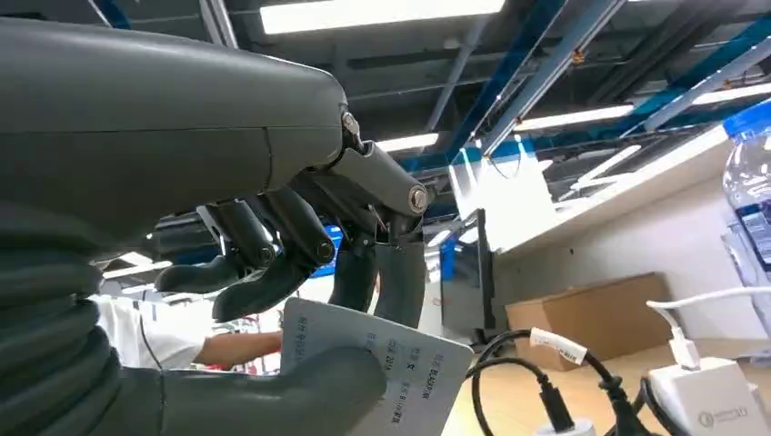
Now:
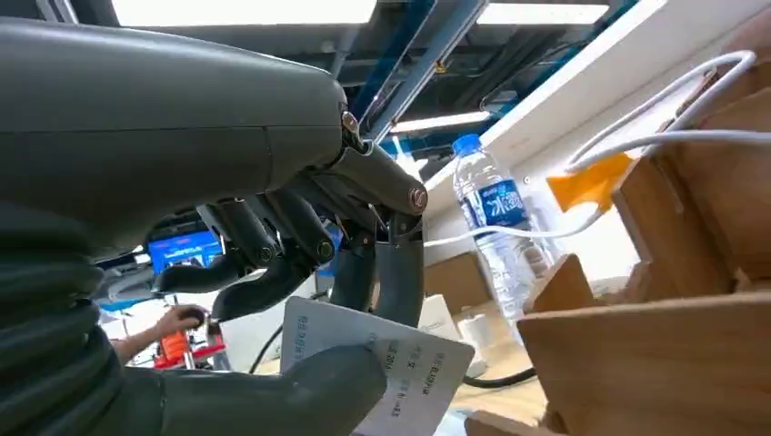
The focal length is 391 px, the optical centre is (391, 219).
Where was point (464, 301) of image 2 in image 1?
[646, 336]
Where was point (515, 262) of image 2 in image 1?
out of view
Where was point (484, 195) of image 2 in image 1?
out of view
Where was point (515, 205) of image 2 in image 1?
out of view
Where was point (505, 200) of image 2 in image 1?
out of view
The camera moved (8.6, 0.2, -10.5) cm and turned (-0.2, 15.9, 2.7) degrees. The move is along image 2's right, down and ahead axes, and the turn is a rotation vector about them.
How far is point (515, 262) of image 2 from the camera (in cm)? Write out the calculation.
In image 1: out of view, so can't triangulate
Depth ≈ 38.9 cm
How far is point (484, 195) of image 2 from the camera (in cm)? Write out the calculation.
In image 1: out of view, so can't triangulate
Depth ≈ 40.7 cm
